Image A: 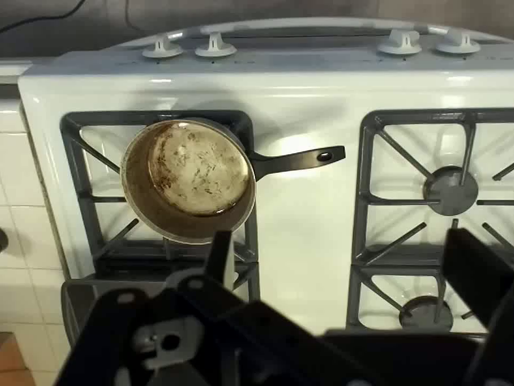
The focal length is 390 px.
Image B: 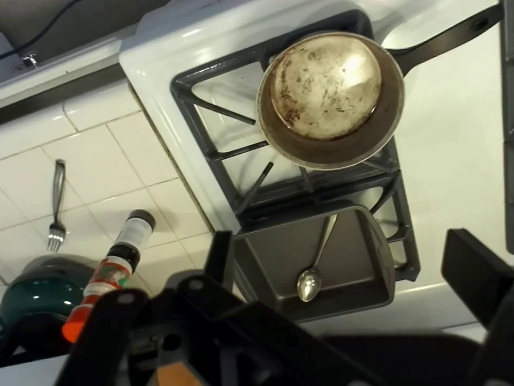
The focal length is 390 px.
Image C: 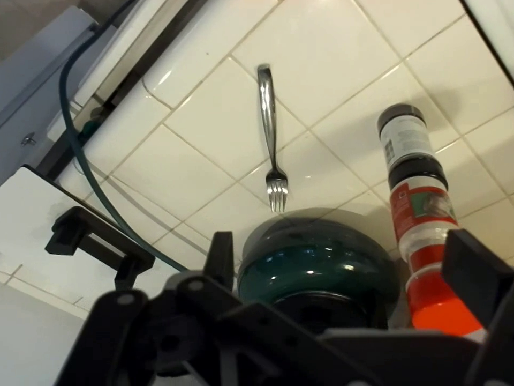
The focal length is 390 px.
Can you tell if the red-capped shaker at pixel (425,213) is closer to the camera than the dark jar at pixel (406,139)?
Yes.
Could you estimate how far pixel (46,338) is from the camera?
The depth of pixel (46,338) is 26.2 inches.
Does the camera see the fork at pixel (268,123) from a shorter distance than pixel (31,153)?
Yes.
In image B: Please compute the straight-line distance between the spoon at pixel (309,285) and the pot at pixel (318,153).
The spoon at pixel (309,285) and the pot at pixel (318,153) are 10.3 inches apart.
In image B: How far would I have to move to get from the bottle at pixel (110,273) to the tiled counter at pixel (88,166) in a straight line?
The direct distance between the bottle at pixel (110,273) and the tiled counter at pixel (88,166) works out to 7.0 inches.
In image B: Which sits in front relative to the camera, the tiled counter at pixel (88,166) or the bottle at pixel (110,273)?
From the camera's viewpoint, the closer of the tiled counter at pixel (88,166) and the bottle at pixel (110,273) is the bottle.
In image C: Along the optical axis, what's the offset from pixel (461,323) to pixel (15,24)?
The distance from the camera to pixel (15,24) exceeds that to pixel (461,323) by 43.3 inches.
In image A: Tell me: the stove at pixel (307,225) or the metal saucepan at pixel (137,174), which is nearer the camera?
Of the stove at pixel (307,225) and the metal saucepan at pixel (137,174), the one in front from the camera's view is the metal saucepan.
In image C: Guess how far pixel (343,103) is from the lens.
The distance from the camera to pixel (343,103) is 15.1 inches.
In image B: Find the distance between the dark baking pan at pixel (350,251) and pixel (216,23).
The real-world distance between the dark baking pan at pixel (350,251) and pixel (216,23) is approximately 15.8 inches.
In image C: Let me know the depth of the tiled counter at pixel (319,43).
The depth of the tiled counter at pixel (319,43) is 13.7 inches.
